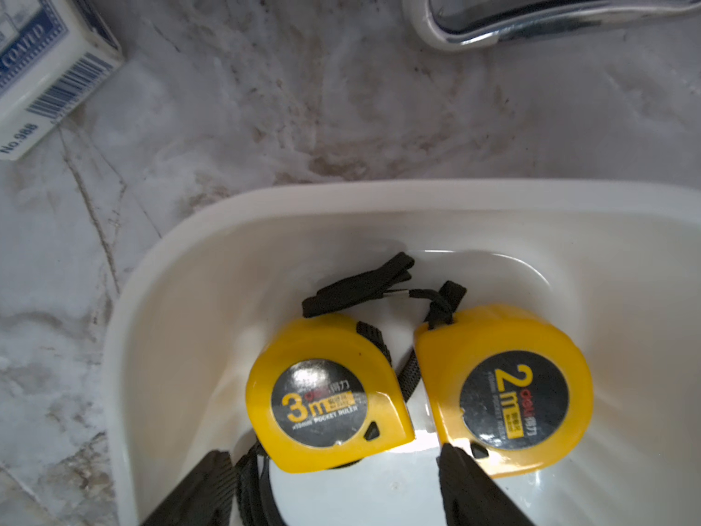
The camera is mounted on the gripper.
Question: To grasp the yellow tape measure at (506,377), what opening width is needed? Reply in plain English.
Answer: The real width of the yellow tape measure at (506,377) is roughly 5.3 cm.

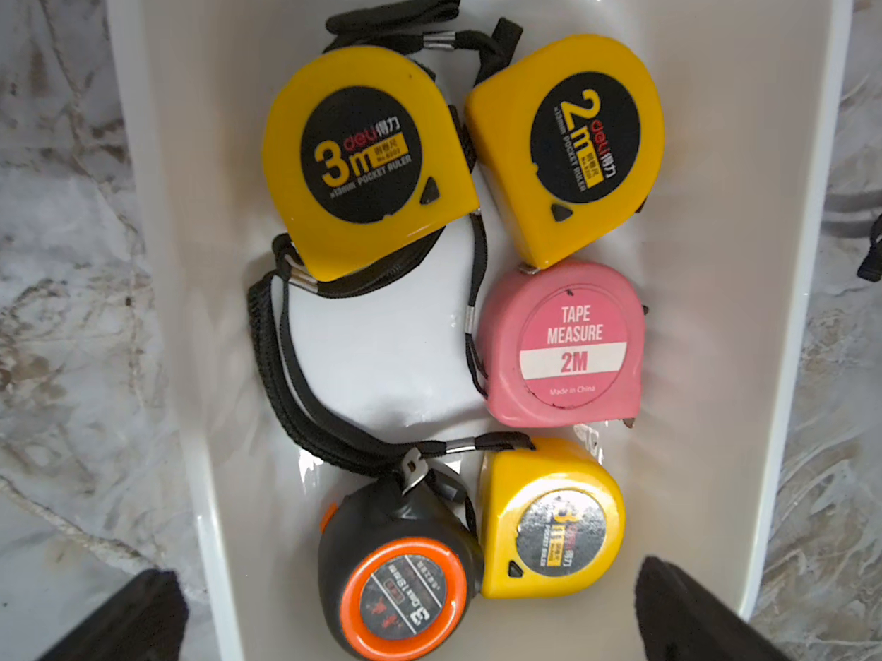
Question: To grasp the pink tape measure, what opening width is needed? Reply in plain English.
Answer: The real width of the pink tape measure is roughly 6.1 cm.

